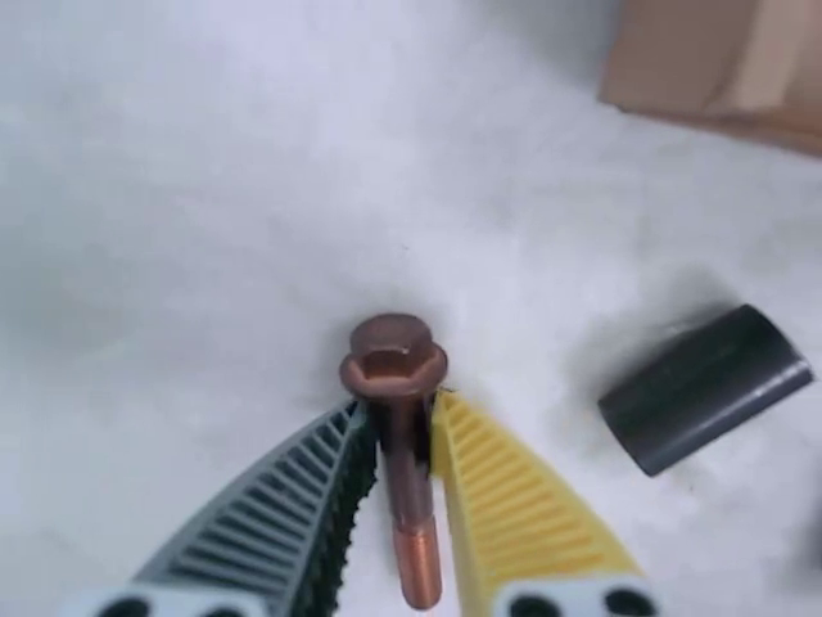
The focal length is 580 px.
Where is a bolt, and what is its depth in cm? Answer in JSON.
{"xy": [392, 366], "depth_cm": 11.0}
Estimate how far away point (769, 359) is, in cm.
10.4
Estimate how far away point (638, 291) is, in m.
0.114
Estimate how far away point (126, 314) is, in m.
0.120
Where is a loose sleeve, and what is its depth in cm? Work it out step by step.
Pixel: (704, 404)
Edges: (615, 436), (784, 335)
Size in the image = sqrt((784 - 615)^2 + (436 - 335)^2) = 197 px
Physical size: about 3.5 cm
Distance from the camera = focal length * physical size / size in the image = 580 * 3.5 / 197 = 10.3 cm
